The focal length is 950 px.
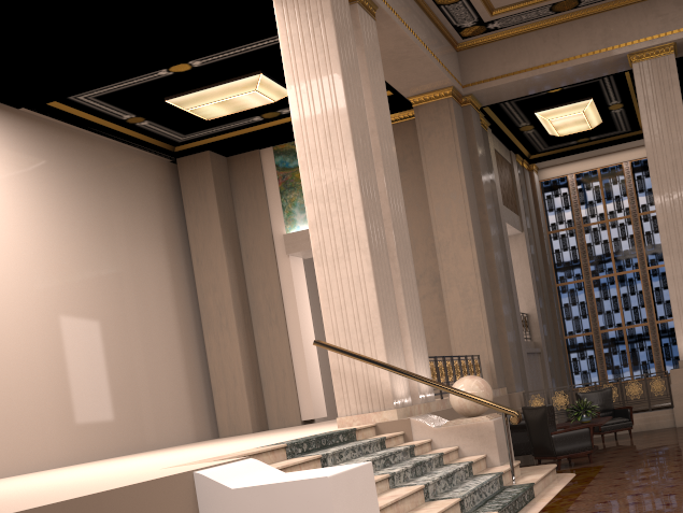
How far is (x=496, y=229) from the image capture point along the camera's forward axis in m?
17.6

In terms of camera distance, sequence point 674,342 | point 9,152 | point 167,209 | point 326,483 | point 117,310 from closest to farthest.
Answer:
point 326,483
point 9,152
point 117,310
point 167,209
point 674,342

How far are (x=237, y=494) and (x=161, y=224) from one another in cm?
1252

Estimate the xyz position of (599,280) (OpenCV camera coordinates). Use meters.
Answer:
(6.41, 0.57, 23.36)

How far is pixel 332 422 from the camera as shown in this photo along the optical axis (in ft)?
52.8

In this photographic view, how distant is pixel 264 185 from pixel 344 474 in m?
13.1

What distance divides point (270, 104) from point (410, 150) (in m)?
2.69

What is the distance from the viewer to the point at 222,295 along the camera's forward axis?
18.0 m

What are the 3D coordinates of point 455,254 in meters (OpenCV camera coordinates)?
(1.97, -0.03, 16.46)

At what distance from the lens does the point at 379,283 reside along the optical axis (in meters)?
11.0

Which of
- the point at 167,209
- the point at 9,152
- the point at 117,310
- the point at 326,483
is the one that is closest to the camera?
the point at 326,483

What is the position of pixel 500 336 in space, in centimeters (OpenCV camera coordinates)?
(284, 141, 1675)

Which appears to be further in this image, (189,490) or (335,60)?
(335,60)

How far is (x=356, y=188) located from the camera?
1105 cm

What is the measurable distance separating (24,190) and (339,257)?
588 cm

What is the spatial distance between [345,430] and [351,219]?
8.42 feet

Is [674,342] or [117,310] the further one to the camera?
[674,342]

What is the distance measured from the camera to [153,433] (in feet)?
53.1

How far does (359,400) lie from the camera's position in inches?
425

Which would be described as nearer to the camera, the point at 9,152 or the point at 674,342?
the point at 9,152

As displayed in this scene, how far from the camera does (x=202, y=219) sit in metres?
18.3

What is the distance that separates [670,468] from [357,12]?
674 cm

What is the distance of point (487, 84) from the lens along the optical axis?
1709 centimetres
